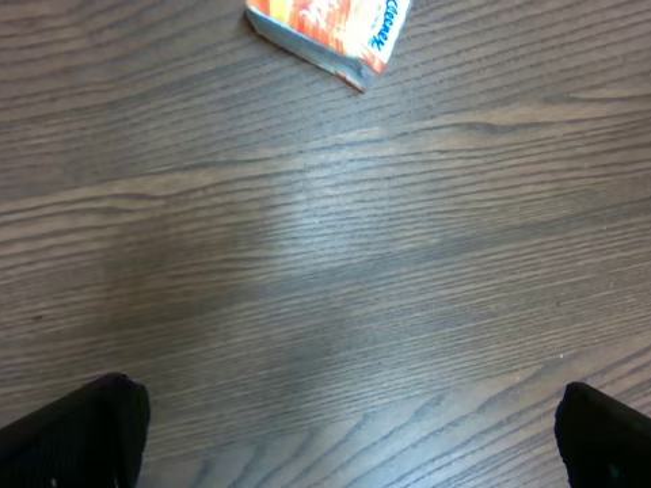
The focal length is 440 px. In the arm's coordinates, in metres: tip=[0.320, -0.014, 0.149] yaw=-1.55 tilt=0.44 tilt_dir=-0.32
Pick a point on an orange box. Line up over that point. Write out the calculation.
Orange box: at (341, 33)
Going straight down, the gripper lands at: (302, 291)
Error right in the image ≈ 0.016 m
Error up in the image ≈ 0.133 m
Image right, in the arm's axes = (cos(yaw), sin(yaw)) = (cos(-1.55), sin(-1.55)) = (0.021, -1.000)
Image up, in the arm's axes = (-sin(yaw), cos(yaw)) = (1.000, 0.021)
Move = error right × image right + error up × image up = 0.016 × (0.021, -1.000) + 0.133 × (1.000, 0.021) = (0.133, -0.013) m
Goal = tip + move = (0.320, -0.014) + (0.133, -0.013) = (0.453, -0.027) m
Distance to move = √(0.133² + (-0.013)²) = 0.134 m
Lined up to begin with (within 0.02 m)? 0.134 ≥ 0.02, so no
